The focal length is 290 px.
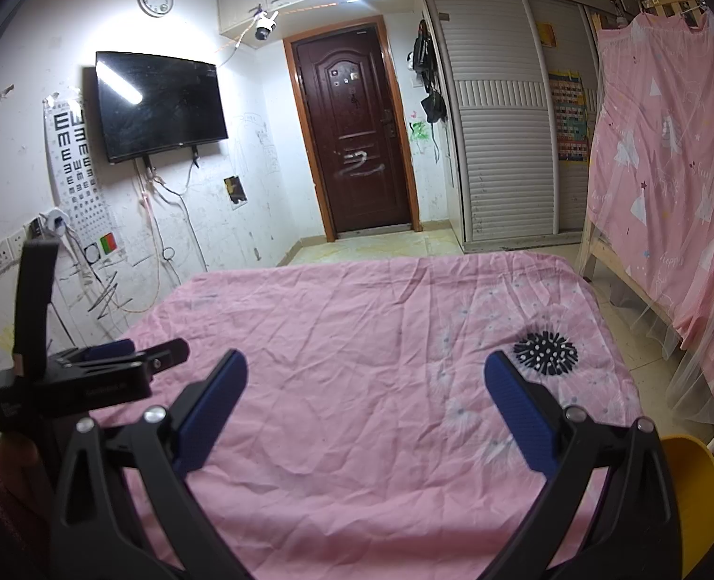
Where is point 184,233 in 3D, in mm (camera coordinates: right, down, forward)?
(-903, -281, 1307)

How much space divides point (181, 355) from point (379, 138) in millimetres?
2578

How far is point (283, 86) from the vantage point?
2069 mm

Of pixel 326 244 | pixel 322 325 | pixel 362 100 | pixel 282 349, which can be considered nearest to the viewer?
pixel 282 349

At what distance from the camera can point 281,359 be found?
9.51 inches

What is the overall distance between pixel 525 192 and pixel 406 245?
105.1cm

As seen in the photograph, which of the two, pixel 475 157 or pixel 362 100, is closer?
pixel 475 157

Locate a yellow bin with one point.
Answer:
(691, 497)

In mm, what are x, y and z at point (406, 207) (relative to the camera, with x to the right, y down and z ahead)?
(459, -758, 2573)

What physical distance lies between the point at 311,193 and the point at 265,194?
506mm

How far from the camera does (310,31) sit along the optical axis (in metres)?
1.766

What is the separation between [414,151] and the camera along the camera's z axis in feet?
7.340

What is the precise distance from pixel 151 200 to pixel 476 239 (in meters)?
2.039

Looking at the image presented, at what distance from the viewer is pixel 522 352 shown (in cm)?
18.8

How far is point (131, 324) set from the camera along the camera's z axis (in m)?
0.934

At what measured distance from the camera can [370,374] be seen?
20.8 cm

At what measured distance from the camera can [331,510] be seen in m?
0.117

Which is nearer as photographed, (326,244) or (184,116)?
(184,116)
